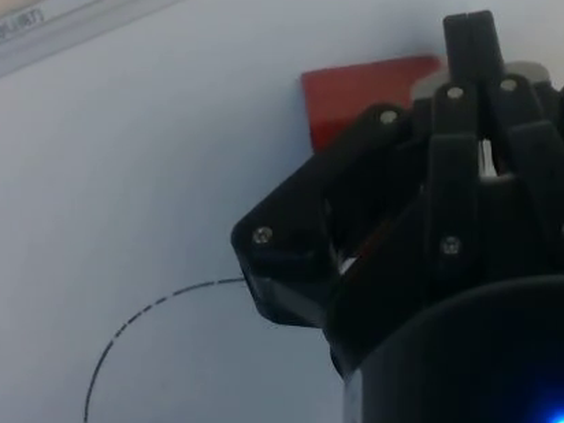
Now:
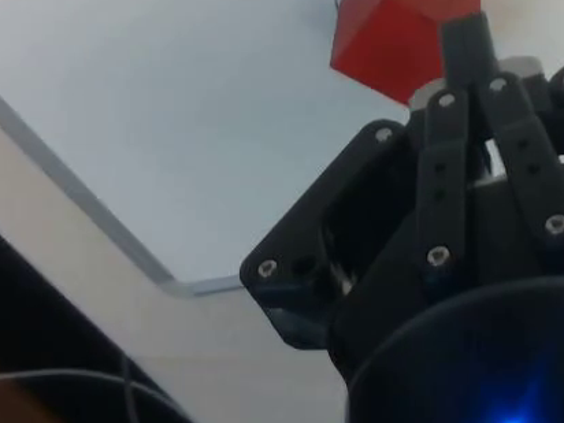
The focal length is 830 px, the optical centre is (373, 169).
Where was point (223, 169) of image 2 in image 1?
out of view
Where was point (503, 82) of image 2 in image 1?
moved
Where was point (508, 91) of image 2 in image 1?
moved
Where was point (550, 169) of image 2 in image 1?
moved
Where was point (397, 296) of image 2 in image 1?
moved
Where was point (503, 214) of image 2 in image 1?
moved
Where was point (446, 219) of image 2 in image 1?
moved
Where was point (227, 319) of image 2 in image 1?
out of view
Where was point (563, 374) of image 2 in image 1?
on the gripper
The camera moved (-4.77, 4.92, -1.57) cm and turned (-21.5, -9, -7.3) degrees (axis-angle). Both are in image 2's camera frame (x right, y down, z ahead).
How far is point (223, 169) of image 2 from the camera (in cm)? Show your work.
Same point in image 1: out of view, so can't triangulate
Estimated depth ≈ 50.5 cm
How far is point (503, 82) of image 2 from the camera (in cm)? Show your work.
Same point in image 1: it moved, so can't triangulate
Estimated depth ≈ 18.1 cm
